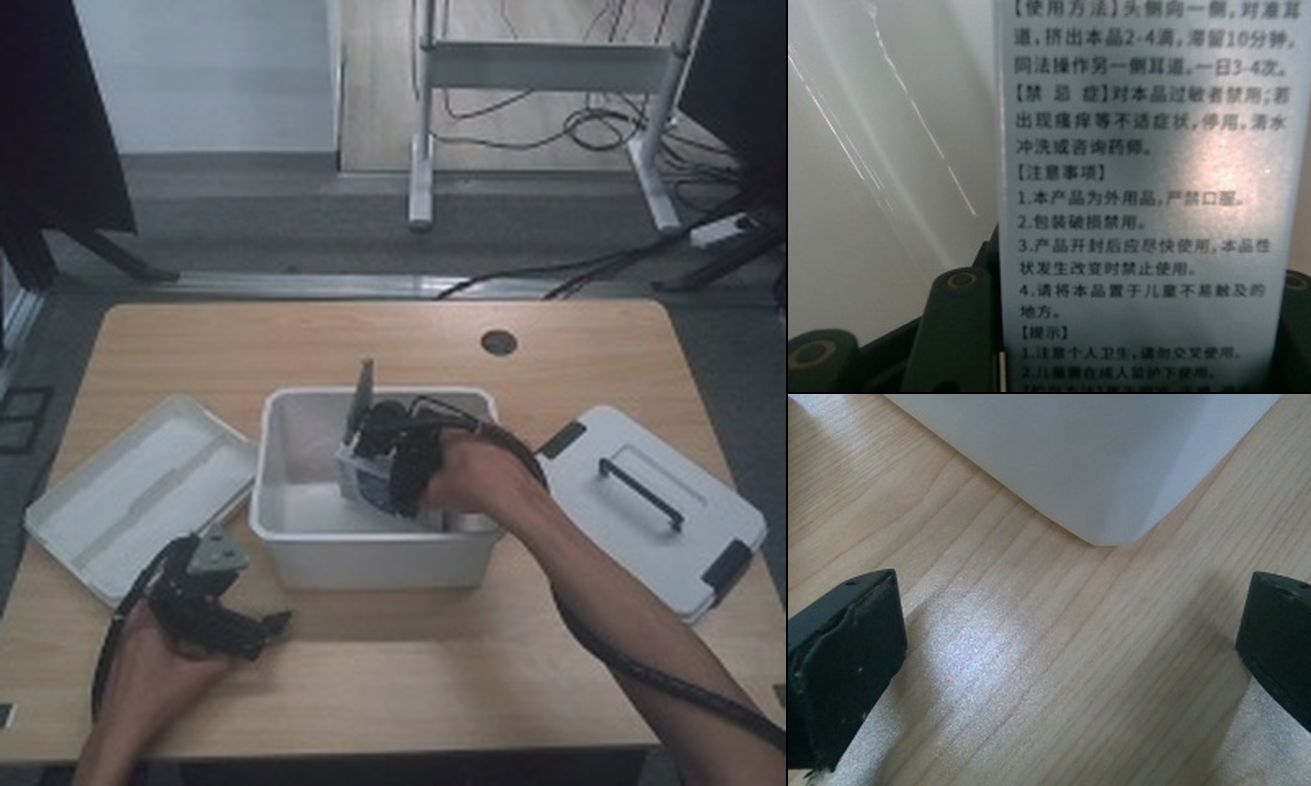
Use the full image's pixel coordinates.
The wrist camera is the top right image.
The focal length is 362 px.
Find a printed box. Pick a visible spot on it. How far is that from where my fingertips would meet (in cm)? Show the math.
Where the fingertips would meet: pixel (1099, 227), depth: about 11.2 cm
Printed box: pixel (1144, 208), depth: about 5.8 cm
Ahead = object depth - fingertip depth = 5.8 - 11.2 = -5.4 cm
Right of the fingertips: about 0.3 cm
Down from the fingertips: about -0.7 cm
Straight-line distance = sqrt(ahead^2 + right^2 + down^2) = sqrt((-5.4)^2 + 0.3^2 + (-0.7)^2) = 5.5 cm
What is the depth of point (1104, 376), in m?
0.066
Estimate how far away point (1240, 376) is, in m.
0.066
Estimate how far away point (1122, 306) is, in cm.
6.2
